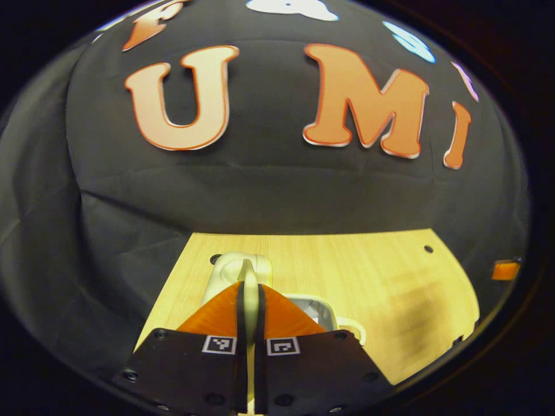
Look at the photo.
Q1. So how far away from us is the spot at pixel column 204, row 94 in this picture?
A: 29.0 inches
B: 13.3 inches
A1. B

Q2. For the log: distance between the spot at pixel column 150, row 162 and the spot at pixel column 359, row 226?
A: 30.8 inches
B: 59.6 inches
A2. A

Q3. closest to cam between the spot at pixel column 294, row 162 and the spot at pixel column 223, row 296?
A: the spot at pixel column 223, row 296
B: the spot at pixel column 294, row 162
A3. A

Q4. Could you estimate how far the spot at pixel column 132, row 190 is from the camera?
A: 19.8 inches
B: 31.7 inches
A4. A

